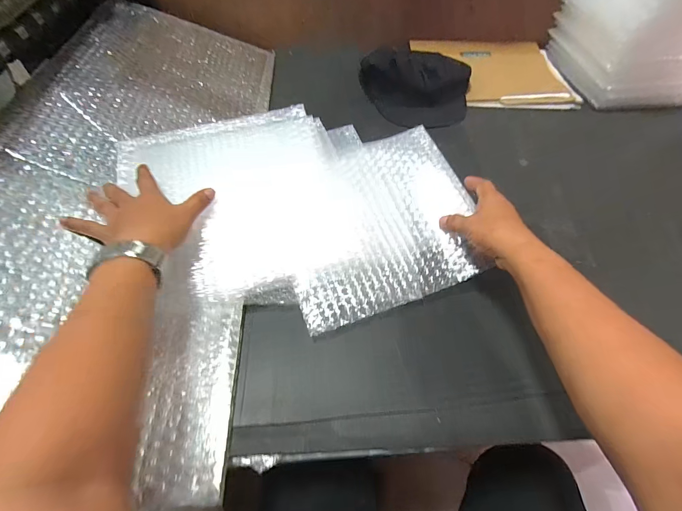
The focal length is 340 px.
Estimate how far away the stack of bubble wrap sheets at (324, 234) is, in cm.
43.5
